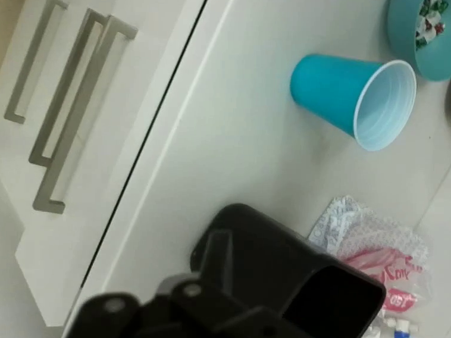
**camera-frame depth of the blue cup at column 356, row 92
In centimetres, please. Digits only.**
43.2

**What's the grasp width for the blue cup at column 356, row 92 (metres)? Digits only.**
0.080

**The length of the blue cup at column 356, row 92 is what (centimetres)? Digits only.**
13.5

